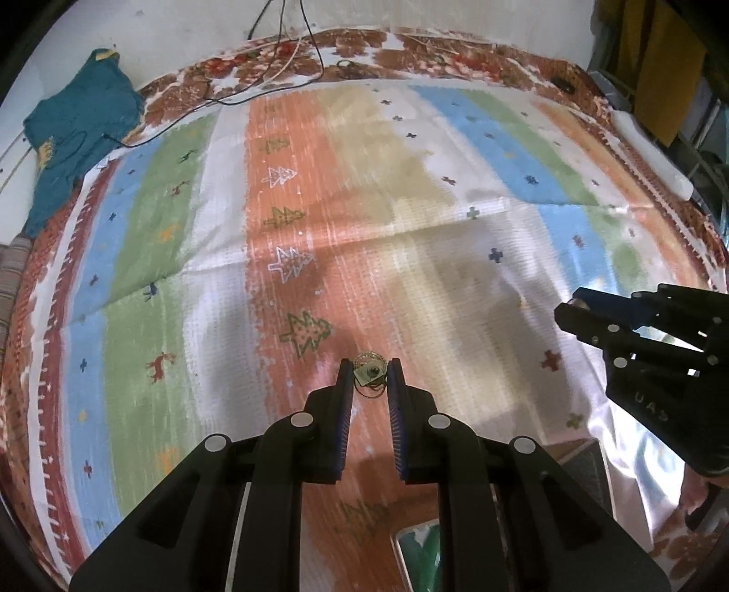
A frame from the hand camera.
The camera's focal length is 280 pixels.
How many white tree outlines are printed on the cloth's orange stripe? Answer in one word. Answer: Two
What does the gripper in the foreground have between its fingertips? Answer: It has a small, shiny, rounded object with a thin loop between its fingertips.
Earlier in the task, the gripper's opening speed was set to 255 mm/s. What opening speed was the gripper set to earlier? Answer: 255 mm/s
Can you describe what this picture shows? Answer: A black gripper holds a small shiny object over a colorful striped cloth printed with little figures, with another black robotic arm reaching in from the right.
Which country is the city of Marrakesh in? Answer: Marrakesh is in Morocco.
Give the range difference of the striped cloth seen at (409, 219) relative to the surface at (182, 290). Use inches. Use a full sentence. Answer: The depth of the striped cloth seen at (409, 219) exceeds that of the surface at (182, 290) by 2.0 in.
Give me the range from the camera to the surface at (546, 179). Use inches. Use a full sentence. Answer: The surface at (546, 179) has a depth from the camera of 13.0 in.
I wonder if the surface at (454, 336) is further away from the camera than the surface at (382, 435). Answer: Yes.
